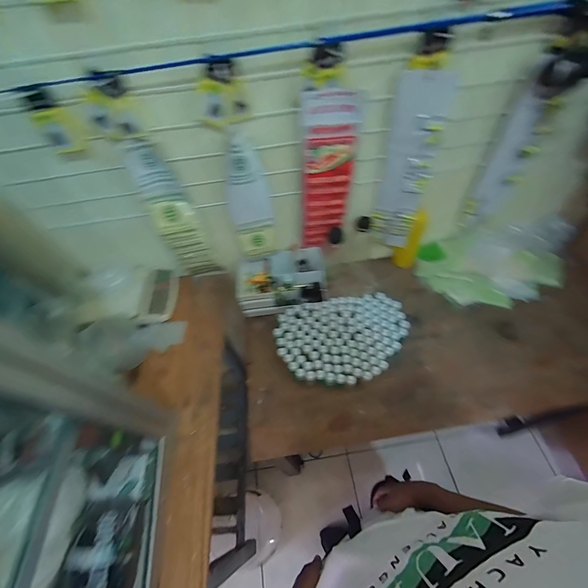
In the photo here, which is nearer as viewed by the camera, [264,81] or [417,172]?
[264,81]

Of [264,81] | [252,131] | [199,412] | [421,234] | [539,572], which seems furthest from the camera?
[421,234]

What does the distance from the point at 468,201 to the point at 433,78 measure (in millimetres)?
363

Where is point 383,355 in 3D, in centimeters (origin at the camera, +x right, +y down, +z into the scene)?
(20.9, 14.5, 69.7)

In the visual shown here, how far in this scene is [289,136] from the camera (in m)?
0.564

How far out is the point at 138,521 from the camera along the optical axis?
47.2cm

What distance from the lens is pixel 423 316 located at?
31.76 inches

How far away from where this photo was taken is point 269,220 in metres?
0.730

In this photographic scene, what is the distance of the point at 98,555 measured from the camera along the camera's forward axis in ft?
1.364

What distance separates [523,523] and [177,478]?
0.535 metres

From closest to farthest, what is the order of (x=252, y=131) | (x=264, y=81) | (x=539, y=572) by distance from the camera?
1. (x=539, y=572)
2. (x=264, y=81)
3. (x=252, y=131)

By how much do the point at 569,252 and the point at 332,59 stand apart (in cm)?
86.6

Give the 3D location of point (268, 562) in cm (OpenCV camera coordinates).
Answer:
(-9.4, 97.0, 107.6)

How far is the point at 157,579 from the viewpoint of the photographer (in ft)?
1.549

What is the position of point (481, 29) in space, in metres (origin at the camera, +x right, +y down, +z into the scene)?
(0.275, -0.389, 0.437)

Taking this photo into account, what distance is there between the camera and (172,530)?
51.4 centimetres

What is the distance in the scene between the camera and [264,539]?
3.561 feet

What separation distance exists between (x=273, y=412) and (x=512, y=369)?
587 mm

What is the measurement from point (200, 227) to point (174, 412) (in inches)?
16.01

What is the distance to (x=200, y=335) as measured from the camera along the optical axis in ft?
2.312

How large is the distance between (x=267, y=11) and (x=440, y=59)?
27.9cm

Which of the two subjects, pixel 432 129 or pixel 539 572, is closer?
pixel 539 572
